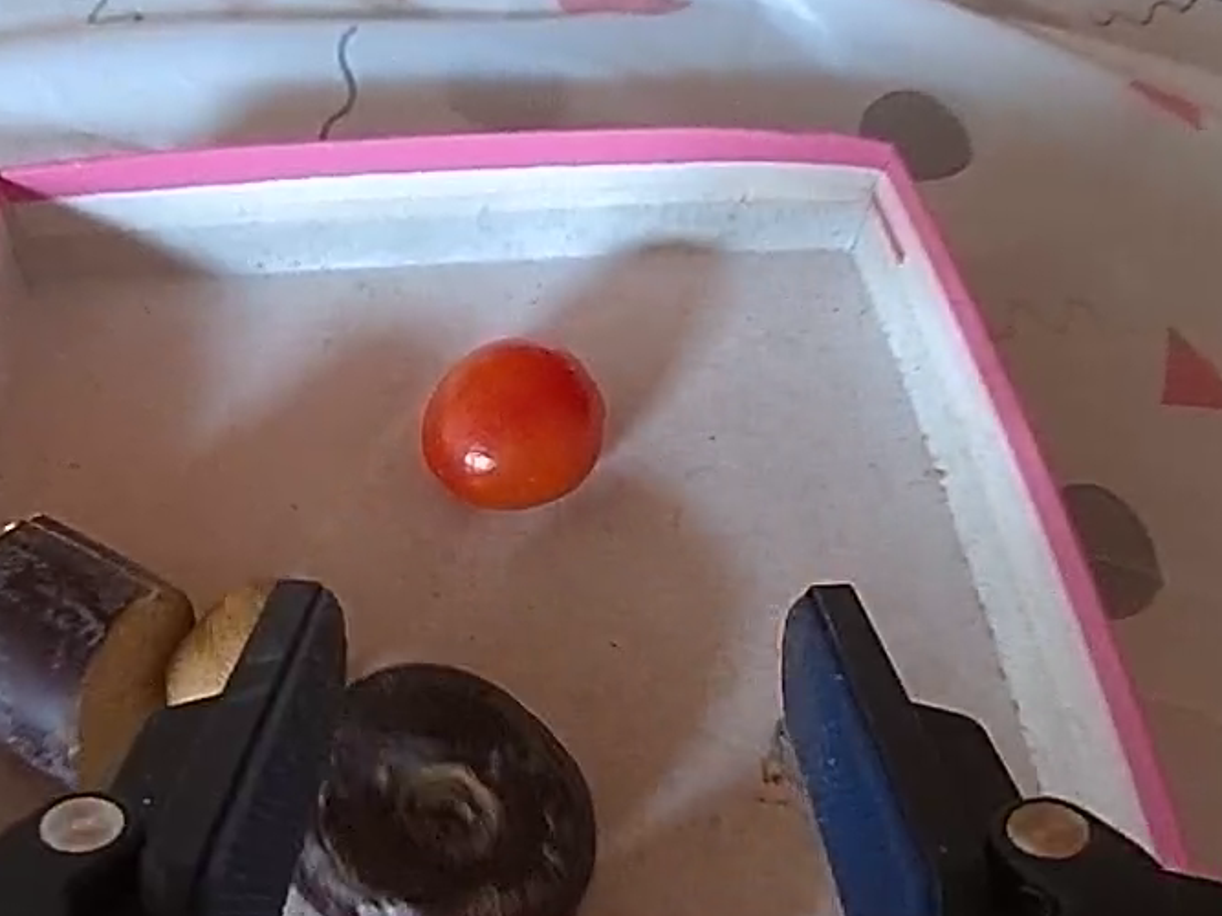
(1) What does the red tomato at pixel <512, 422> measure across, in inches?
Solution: Somewhere near 1.2 in.
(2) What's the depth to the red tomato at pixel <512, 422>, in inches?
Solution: Approximately 7.1 in.
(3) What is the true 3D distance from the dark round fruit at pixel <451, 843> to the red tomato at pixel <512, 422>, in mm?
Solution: Roughly 69 mm.
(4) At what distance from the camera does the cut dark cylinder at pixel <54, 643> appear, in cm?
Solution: It's 13.5 cm away.
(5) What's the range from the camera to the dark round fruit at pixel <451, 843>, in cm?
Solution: The dark round fruit at pixel <451, 843> sits about 13.4 cm away.
